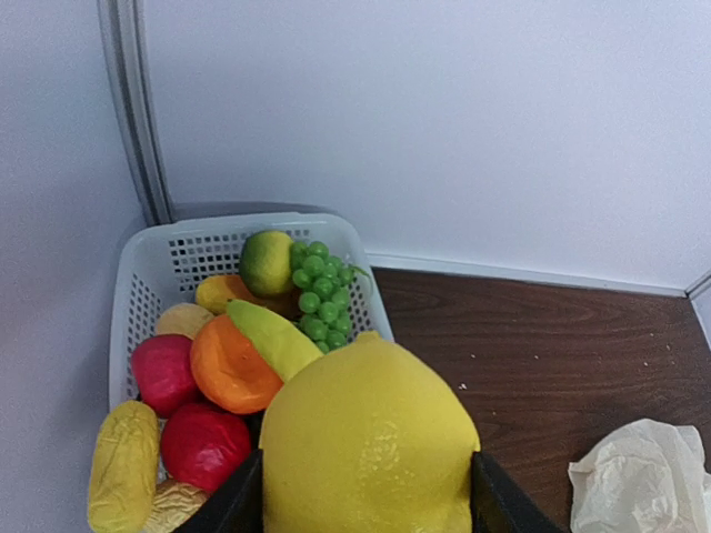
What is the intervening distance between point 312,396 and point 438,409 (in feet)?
0.099

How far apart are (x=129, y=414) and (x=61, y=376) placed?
8.4 cm

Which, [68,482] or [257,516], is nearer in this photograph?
[257,516]

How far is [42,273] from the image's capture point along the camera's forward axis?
21.3 cm

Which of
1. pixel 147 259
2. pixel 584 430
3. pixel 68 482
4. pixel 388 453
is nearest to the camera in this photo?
pixel 388 453

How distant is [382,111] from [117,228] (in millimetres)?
318

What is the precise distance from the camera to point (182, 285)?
16.37 inches

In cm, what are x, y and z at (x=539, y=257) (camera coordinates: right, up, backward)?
(29.5, 3.5, -58.4)

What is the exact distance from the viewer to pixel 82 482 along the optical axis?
24.6cm

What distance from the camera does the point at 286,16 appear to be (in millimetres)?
273

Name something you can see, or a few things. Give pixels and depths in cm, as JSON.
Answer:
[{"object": "yellow lemon-like fruit", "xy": [367, 439], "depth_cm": 7.5}]

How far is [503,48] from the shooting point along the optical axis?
12.04 inches

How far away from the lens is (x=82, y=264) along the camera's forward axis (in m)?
0.279

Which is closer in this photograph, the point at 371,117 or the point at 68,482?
the point at 68,482

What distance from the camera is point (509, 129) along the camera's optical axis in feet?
1.270

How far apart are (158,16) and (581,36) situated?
416mm

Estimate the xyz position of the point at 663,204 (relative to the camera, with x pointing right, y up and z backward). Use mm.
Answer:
(511, 125, -490)

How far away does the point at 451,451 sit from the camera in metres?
0.080
